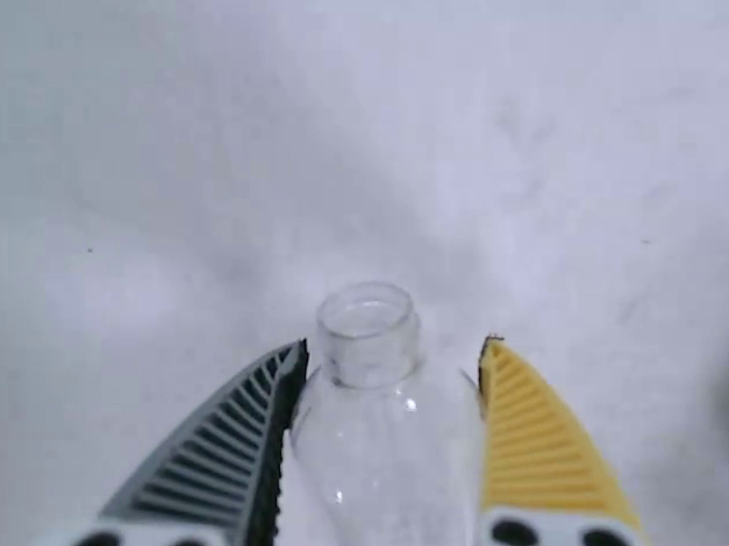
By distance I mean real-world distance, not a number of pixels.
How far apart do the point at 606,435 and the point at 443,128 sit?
0.11 m

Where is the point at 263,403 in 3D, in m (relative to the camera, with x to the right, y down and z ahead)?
(-0.021, 0.027, 0.107)

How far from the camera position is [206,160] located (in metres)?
0.14

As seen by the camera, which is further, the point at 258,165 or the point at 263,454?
the point at 258,165

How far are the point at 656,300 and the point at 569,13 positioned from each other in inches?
3.27

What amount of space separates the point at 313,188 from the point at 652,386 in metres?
0.12

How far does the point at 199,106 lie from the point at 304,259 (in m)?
0.05

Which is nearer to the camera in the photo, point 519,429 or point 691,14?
point 519,429

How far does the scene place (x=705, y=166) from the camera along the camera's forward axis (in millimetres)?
145

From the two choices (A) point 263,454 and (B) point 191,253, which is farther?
(B) point 191,253

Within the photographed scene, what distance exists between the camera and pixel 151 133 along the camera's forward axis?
5.49 inches

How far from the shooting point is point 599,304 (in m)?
0.15

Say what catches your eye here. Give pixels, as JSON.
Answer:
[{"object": "clear bottle", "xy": [379, 423]}]

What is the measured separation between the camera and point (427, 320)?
0.502ft

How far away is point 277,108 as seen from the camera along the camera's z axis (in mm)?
138

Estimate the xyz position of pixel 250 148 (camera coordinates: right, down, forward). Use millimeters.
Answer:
(-30, -33, 141)

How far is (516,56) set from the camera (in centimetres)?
13.7

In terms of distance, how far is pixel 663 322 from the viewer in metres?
0.15
